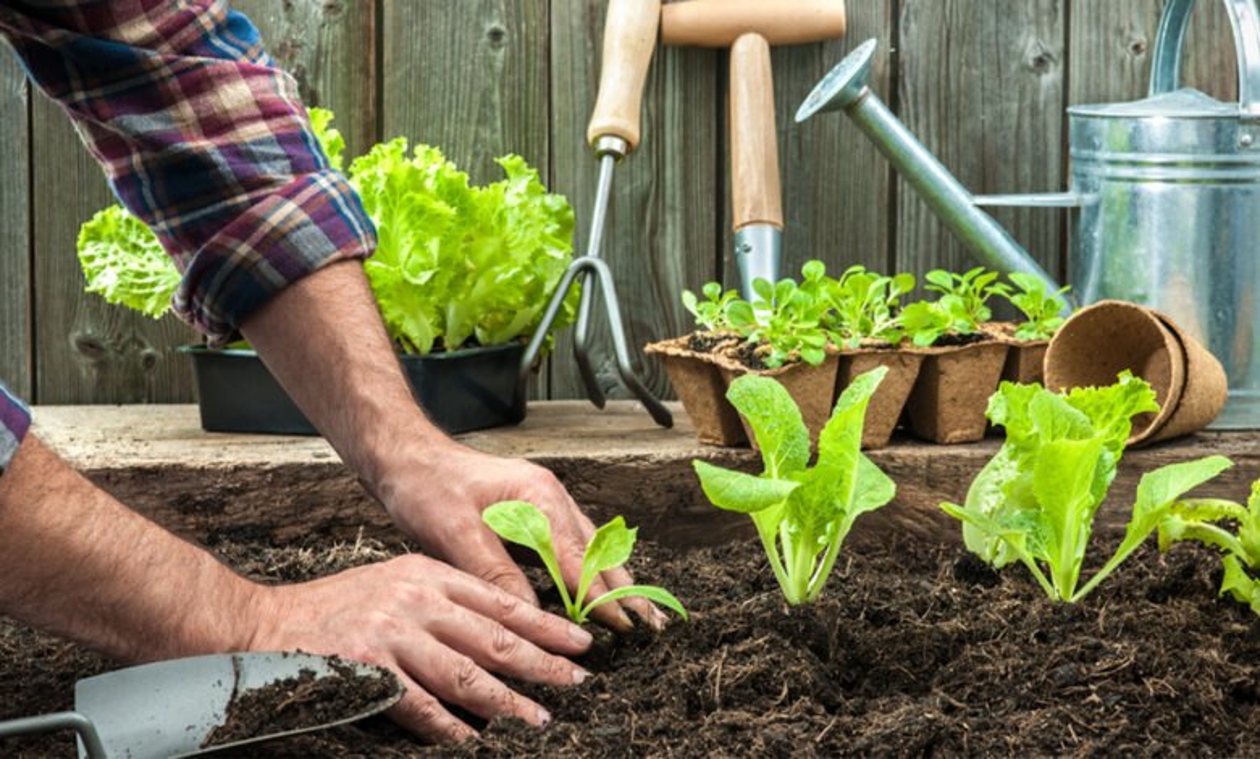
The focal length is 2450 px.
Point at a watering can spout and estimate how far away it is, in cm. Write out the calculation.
Position in the image: (916, 163)
Edge pixels: (829, 73), (1052, 289)
Apparent span = √((1052 − 829)² + (289 − 73)²) = 310 px
Real span ≈ 23.7 cm
Depth = focal length × real span ÷ apparent span = 2450 × 23.7 ÷ 310 = 187.3 cm
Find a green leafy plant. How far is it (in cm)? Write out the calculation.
Position in the image: (1065, 480)
Edge pixels: (971, 548), (1155, 409)
Apparent span = √((1155 − 971)² + (548 − 409)²) = 231 px
Real span ≈ 13.0 cm
Depth = focal length × real span ÷ apparent span = 2450 × 13.0 ÷ 231 = 137.9 cm
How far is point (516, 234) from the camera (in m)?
1.840
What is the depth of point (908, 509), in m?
1.614
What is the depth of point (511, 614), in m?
1.286
